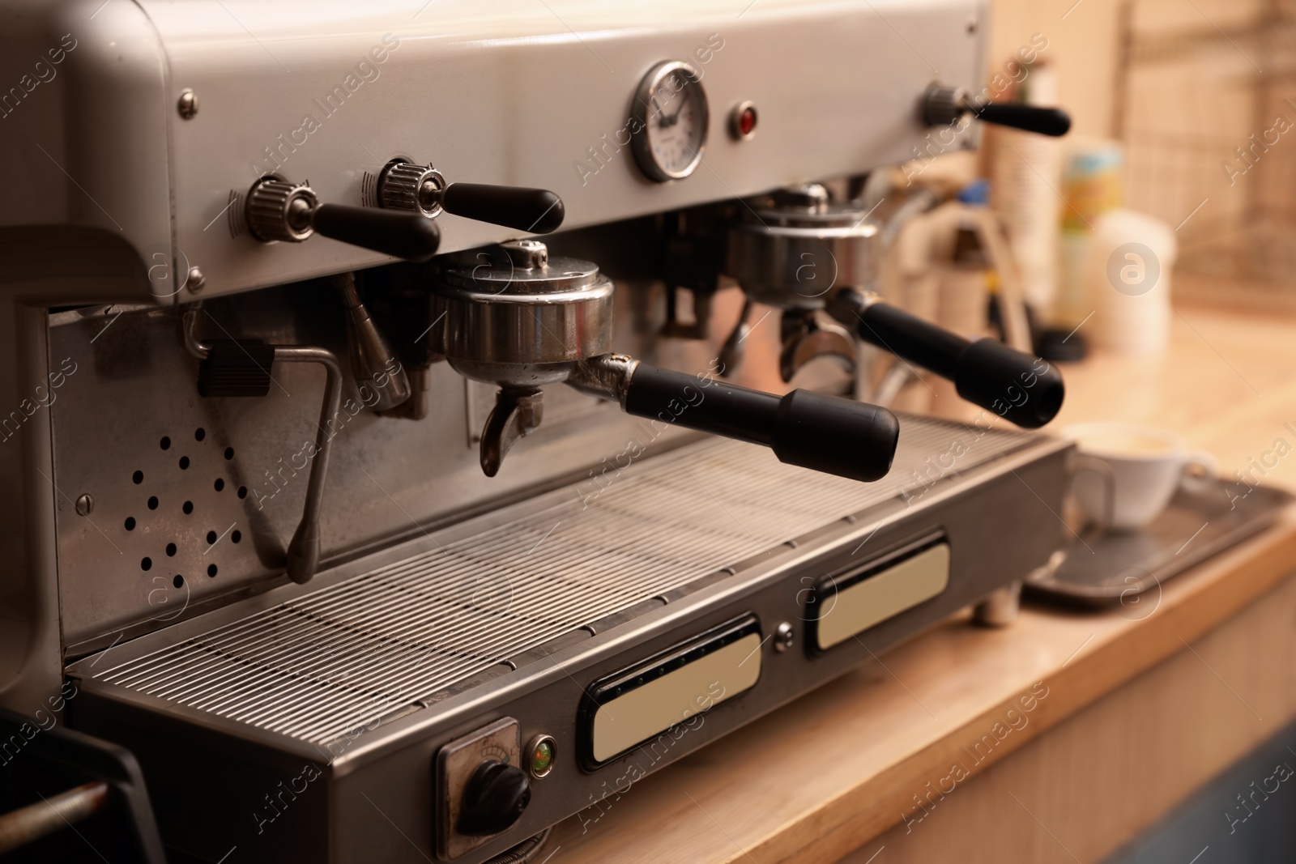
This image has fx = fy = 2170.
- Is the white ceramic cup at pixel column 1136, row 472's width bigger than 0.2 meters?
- No
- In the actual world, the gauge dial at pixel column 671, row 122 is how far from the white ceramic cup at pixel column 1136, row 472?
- Around 0.60 meters
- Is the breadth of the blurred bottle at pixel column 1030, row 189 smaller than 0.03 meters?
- No
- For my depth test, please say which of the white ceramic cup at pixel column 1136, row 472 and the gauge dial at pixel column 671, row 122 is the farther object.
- The white ceramic cup
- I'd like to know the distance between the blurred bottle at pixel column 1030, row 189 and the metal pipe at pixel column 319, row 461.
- Around 1.19 meters
